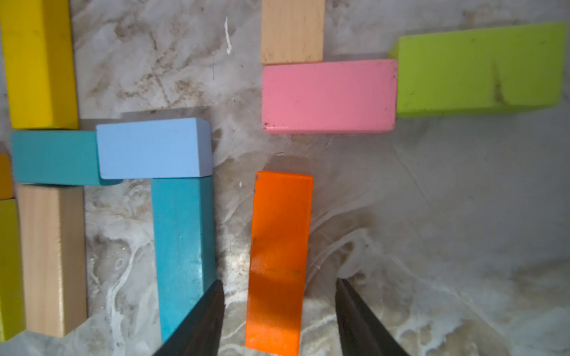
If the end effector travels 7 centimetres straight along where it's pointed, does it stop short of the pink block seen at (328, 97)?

Nope.

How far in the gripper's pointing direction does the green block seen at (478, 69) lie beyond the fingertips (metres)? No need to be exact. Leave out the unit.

0.03

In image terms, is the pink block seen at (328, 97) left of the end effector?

Nope.

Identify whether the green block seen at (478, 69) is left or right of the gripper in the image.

right

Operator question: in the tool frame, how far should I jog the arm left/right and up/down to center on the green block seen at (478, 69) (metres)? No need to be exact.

right by 0.08 / up by 0.09

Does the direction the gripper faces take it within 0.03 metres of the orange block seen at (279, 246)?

Yep.

